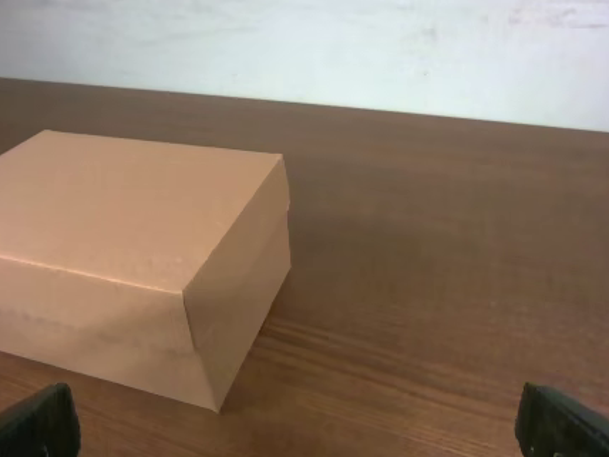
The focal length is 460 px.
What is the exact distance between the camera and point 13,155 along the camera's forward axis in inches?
12.67

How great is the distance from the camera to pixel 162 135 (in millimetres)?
580

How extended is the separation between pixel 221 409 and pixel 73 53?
68.5 centimetres

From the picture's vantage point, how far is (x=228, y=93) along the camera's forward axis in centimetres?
68.3

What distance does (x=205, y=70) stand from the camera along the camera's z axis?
2.214ft

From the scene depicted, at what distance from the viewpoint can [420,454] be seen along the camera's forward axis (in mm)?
241

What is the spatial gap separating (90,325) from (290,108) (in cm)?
45.5

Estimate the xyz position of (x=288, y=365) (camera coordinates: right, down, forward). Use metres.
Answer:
(-0.010, 0.086, 0.291)

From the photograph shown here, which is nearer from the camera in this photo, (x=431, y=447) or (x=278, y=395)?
(x=431, y=447)

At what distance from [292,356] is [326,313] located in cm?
4.3

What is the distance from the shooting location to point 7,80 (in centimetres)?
80.0

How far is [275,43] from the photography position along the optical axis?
618mm

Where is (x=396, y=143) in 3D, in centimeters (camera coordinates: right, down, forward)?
(10.7, -9.9, 54.0)

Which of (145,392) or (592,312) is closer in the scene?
(145,392)

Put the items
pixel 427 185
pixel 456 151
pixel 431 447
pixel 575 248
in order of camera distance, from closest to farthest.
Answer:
pixel 431 447
pixel 575 248
pixel 427 185
pixel 456 151

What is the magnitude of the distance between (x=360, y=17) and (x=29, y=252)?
0.475m

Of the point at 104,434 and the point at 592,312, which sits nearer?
the point at 104,434

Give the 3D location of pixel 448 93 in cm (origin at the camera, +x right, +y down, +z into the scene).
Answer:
(18.0, -16.9, 58.0)

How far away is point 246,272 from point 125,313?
0.074 metres

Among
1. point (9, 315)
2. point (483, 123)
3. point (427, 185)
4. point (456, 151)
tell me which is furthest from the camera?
point (483, 123)

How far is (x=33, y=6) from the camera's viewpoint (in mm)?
710

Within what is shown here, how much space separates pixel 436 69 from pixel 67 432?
0.573 m

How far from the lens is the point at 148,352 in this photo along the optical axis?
0.802 ft
